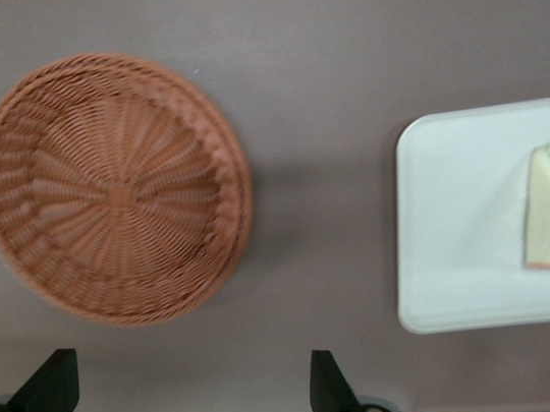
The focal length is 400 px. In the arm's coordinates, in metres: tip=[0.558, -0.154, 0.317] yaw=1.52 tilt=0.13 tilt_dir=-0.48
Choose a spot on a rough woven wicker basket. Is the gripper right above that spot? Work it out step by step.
Rough woven wicker basket: at (114, 180)
Where the gripper would land: (227, 206)
Gap right in the image ~ -0.129 m
Gap up in the image ~ 0.025 m
Image right, in the arm's axes = (cos(yaw), sin(yaw)) = (cos(1.52), sin(1.52)) = (0.051, 0.999)
Image up, in the arm's axes = (-sin(yaw), cos(yaw)) = (-0.999, 0.051)
Move = gap right * image right + gap up * image up = -0.129 * (0.051, 0.999) + 0.025 * (-0.999, 0.051) = (-0.032, -0.128) m
Target = tip + move = (0.558, -0.154) + (-0.032, -0.128) = (0.526, -0.282) m
Length of the move = sqrt((-0.032)**2 + (-0.128)**2) = 0.132 m
Lined up (within 0.02 m)? 0.132 >= 0.02, so no
